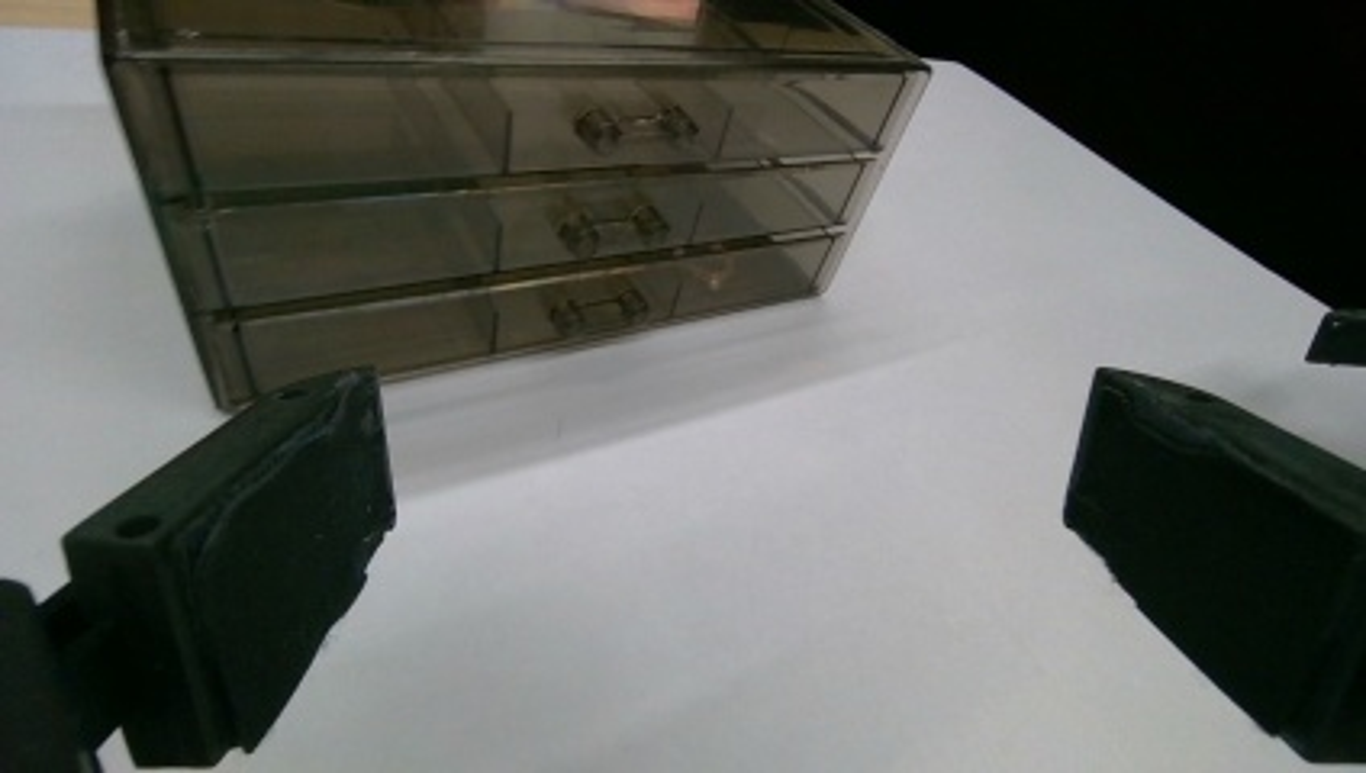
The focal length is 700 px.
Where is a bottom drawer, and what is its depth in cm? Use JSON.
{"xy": [430, 330], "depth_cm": 21.7}
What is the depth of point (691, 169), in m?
0.224
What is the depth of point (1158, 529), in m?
0.078
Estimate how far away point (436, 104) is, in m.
0.169
